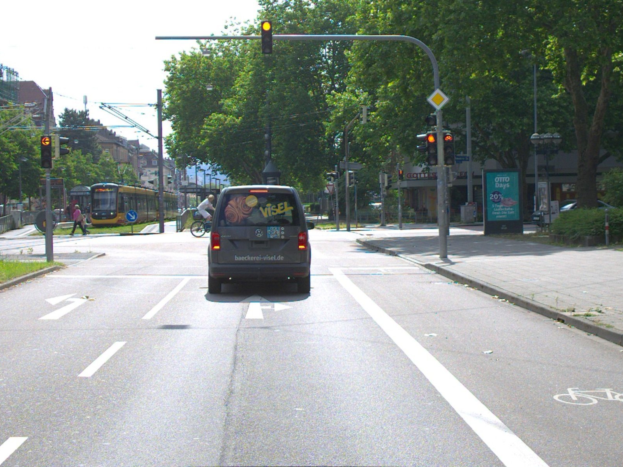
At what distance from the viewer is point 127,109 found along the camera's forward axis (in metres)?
73.7

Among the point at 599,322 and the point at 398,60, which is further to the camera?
the point at 398,60

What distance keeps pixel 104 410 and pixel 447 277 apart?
18171 millimetres

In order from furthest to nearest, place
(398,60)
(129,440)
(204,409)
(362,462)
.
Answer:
1. (398,60)
2. (204,409)
3. (129,440)
4. (362,462)

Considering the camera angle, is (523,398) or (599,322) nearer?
(523,398)

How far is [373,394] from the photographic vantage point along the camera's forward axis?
10957mm

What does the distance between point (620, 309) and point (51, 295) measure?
946 centimetres

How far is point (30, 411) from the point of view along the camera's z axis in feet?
32.6

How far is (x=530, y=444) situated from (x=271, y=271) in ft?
44.1

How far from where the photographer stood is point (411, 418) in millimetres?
9586

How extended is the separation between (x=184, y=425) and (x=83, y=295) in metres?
13.2

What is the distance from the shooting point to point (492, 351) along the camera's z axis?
13926mm

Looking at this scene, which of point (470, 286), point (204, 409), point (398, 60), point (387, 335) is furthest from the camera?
point (398, 60)

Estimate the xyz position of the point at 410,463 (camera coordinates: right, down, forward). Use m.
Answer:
(0.59, 1.37, 8.01)

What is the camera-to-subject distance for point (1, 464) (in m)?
7.83

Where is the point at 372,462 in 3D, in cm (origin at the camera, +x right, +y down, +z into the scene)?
(37, 138, 806)

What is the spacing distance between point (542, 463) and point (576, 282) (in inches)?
588

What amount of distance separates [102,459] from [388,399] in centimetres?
310

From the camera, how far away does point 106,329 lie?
1632cm

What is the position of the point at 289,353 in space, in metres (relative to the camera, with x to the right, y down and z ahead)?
(-0.22, 1.22, 13.62)

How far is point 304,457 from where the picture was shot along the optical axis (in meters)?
8.09

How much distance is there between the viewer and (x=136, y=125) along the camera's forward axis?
243ft

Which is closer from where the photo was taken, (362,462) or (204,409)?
(362,462)
